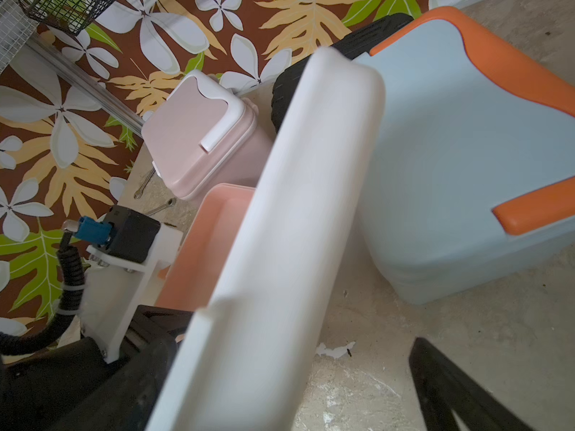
Question: Range to the spot at pixel (119, 216)?
Answer: ~16.5 cm

Question: What's the depth of the spot at pixel (74, 144) in this frame?
Answer: ~68.1 cm

Question: From the camera's point of view, which is nearer: the spot at pixel (397, 337) or the spot at pixel (196, 236)?
Answer: the spot at pixel (397, 337)

